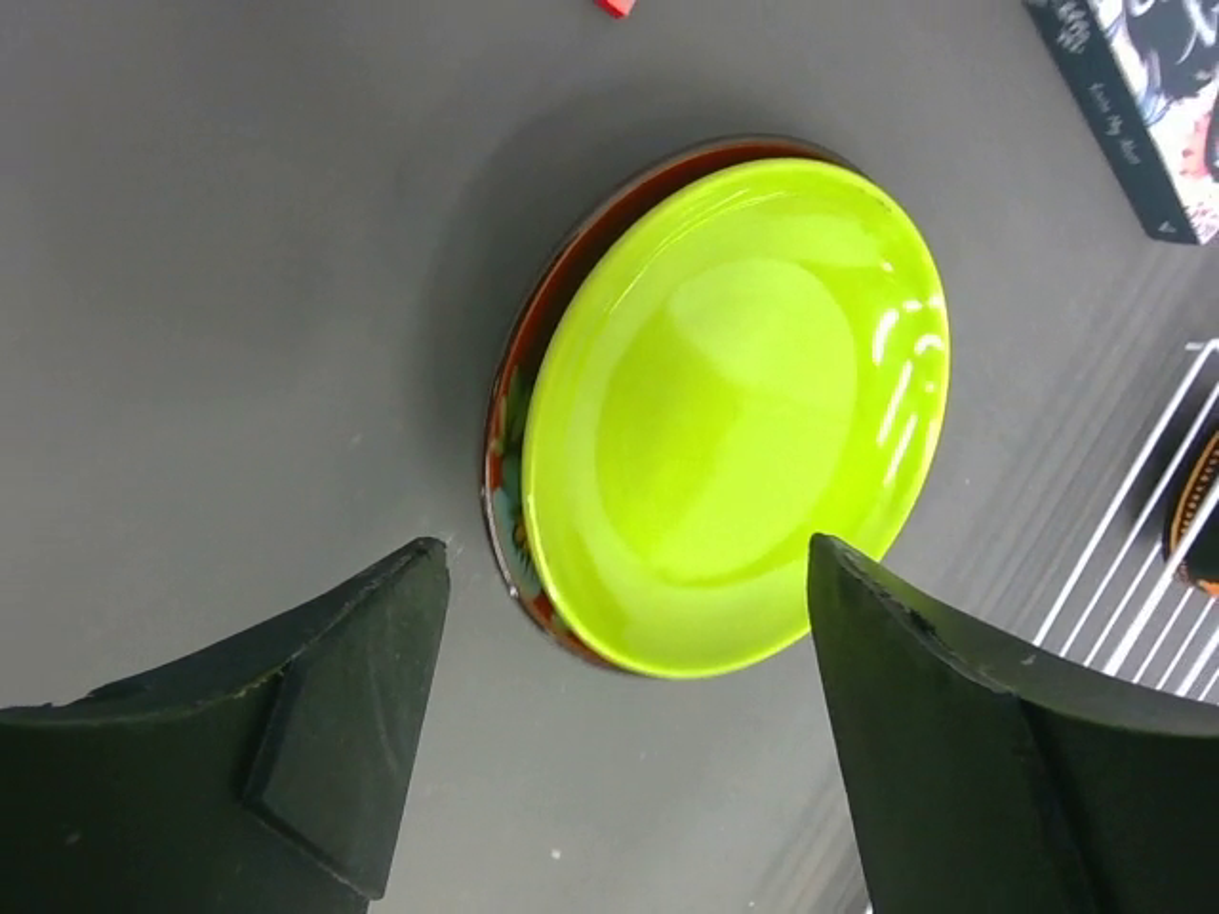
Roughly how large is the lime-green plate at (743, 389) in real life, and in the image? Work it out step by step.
Actual size ≈ 14.9 cm
Edges: (613, 661), (856, 176)
Apparent size = √((856 - 613)² + (661 - 176)²) = 542 px
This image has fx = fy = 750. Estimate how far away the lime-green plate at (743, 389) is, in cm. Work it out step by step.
Depth = focal length × actual size / apparent size = 750 × 14.9 / 542 = 20.6 cm
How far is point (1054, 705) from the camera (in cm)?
6.6
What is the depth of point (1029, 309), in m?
0.29
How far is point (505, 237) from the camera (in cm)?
19.2
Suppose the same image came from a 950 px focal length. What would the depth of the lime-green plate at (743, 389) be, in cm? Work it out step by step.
Depth = focal length × actual size / apparent size = 950 × 14.9 / 542 = 26.1 cm
